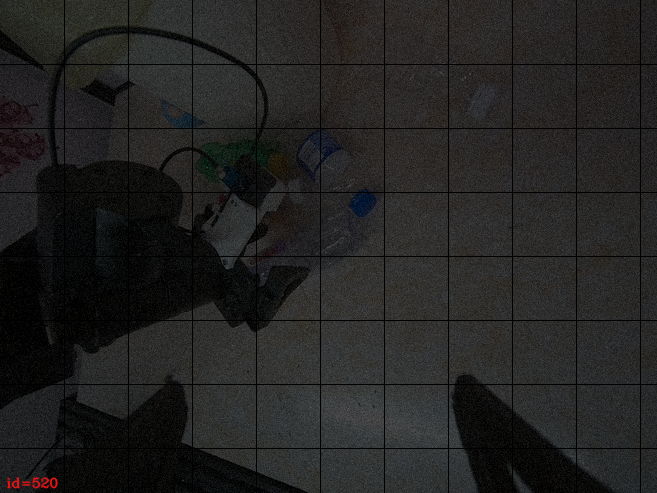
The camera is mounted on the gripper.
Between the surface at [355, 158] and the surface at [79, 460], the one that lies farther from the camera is the surface at [355, 158].
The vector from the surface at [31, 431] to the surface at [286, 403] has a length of 64.9 cm.
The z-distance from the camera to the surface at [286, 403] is 38.0 cm.
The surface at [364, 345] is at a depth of 34.3 cm.
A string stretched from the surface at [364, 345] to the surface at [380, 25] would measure 40.6 cm.
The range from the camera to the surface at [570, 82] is 28.0 cm.
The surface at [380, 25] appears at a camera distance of 38.0 cm.
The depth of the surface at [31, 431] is 59.2 cm.
